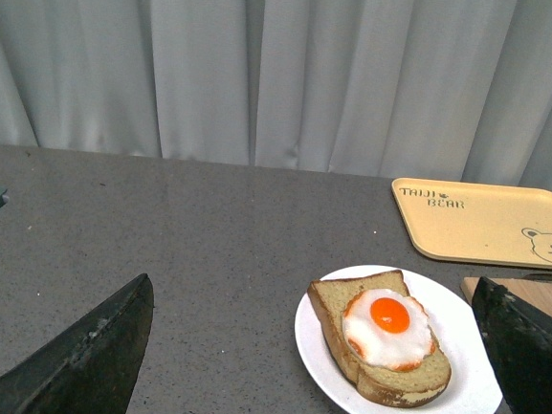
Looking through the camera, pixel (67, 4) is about 0.632 metres away.
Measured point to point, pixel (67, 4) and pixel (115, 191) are 0.316 metres apart.
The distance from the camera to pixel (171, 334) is 0.395 metres.
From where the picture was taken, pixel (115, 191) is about 0.648 metres away.
